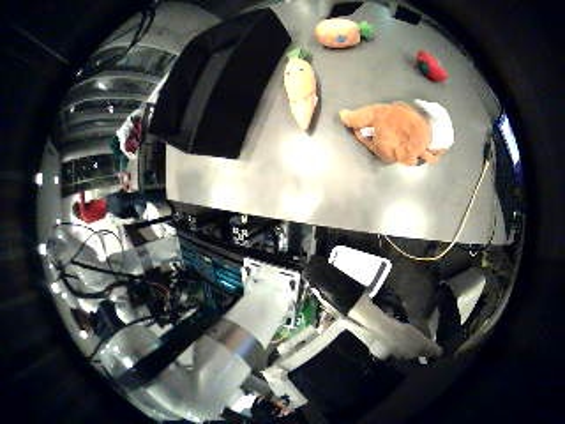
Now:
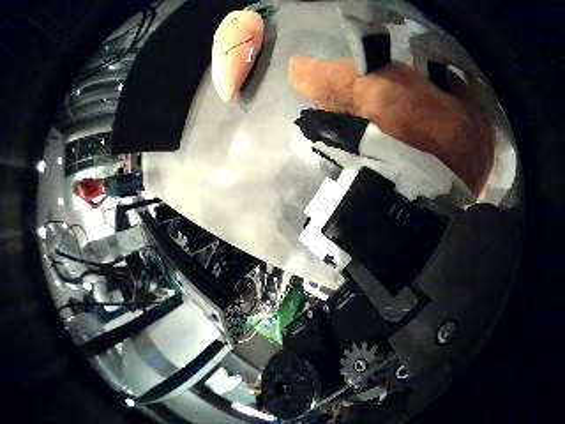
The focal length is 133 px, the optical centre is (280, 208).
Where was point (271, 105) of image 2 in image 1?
[325, 134]
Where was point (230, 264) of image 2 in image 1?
hidden
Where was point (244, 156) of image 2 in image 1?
[311, 162]
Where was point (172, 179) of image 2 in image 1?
[227, 184]
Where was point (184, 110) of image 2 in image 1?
[246, 129]
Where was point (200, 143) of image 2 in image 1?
[268, 155]
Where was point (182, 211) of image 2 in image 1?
[241, 209]
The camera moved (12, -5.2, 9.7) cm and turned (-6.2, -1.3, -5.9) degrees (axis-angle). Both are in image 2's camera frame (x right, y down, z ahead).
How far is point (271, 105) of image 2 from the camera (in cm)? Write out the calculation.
In image 1: (325, 134)
Lens distortion: too large to triangulate
Depth by eye: about 11.6 cm
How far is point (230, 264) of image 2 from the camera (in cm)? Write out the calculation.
In image 1: hidden, so can't triangulate
Depth by eye: about 71.2 cm
